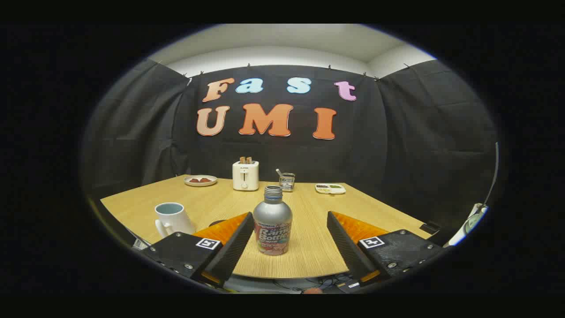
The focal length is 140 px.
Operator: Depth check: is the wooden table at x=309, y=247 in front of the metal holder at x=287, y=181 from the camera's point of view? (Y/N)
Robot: Y.
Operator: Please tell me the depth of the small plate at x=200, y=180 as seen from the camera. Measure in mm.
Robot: 731
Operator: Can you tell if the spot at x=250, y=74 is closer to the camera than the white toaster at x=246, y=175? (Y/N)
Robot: N.
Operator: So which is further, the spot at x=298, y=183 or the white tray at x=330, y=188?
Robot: spot at x=298, y=183
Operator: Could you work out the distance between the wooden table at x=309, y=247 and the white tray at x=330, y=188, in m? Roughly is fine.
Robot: 0.48
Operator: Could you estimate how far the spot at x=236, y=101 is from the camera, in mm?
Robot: 936
